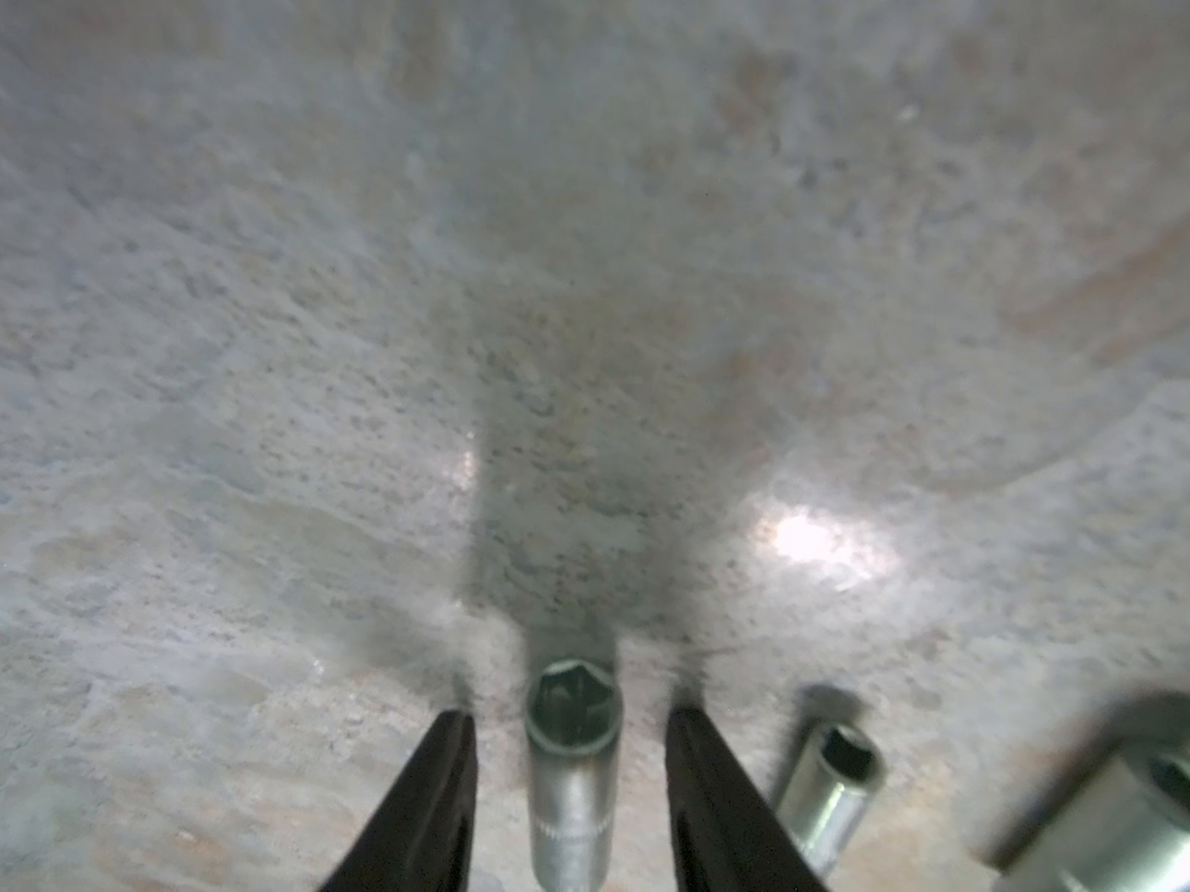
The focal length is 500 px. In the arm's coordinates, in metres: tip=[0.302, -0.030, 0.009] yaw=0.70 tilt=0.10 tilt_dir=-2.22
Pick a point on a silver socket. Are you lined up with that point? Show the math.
Silver socket: at (570, 771)
Where the gripper would land: (570, 737)
Offset right in the picture ≈ 0.001 m
Offset up in the picture ≈ 0.009 m (as if seen from straight overhead; perspective puts the point's pixel below the landing spot)
Picture right, in the arm's axes = (cos(yaw), sin(yaw)) = (cos(0.70), sin(0.70)) = (0.765, 0.644)
Picture up, in the arm's axes = (-sin(yaw), cos(yaw)) = (-0.644, 0.765)
Move = offset right · picture right + offset up · picture up = 0.001 · (0.765, 0.644) + 0.009 · (-0.644, 0.765) = (-0.005, 0.008) m
Target = tip + move = (0.302, -0.030) + (-0.005, 0.008) = (0.297, -0.022) m
Length of the move = √((-0.005)² + 0.008²) = 0.009 m
Lined up (within 0.02 m)? 0.009 < 0.02, so yes
